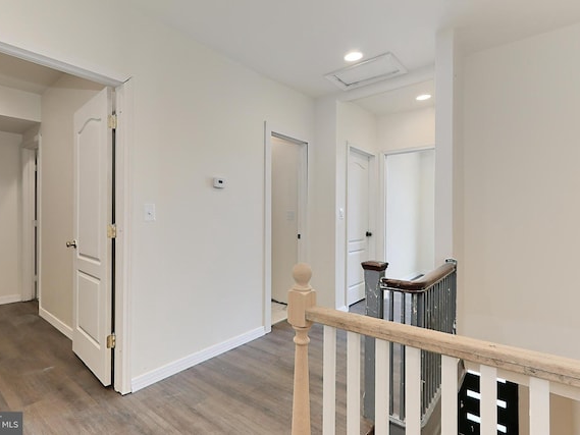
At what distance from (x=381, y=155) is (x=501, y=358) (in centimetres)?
391

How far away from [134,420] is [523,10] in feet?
11.7

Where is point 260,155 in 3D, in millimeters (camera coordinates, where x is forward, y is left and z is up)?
(3099, 288, 598)

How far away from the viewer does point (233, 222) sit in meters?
2.85

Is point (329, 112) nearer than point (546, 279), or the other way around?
point (546, 279)

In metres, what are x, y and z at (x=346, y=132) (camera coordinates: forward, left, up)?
(3.81, -0.65, 0.99)

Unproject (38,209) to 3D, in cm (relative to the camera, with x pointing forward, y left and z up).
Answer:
(385, 309, 10)

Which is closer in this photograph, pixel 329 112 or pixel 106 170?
pixel 106 170

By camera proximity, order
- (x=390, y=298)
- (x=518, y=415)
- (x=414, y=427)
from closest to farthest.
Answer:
(x=414, y=427) → (x=390, y=298) → (x=518, y=415)

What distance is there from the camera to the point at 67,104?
2.99 meters

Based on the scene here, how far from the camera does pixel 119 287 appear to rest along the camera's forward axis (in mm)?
2088

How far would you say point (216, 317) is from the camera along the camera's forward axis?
106 inches

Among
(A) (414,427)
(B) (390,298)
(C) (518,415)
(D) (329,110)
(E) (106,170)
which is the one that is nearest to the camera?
(A) (414,427)

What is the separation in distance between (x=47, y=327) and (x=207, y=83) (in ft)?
9.62

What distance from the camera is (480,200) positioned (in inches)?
111

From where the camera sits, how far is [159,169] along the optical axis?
88.7 inches

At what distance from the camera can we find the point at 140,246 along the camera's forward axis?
214 centimetres

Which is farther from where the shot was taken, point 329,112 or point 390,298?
point 329,112

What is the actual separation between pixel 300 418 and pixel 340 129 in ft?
10.2

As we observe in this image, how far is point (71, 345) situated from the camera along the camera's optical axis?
2802mm

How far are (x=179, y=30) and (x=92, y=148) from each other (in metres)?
1.08

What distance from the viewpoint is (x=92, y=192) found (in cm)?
230

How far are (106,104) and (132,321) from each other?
1.46m
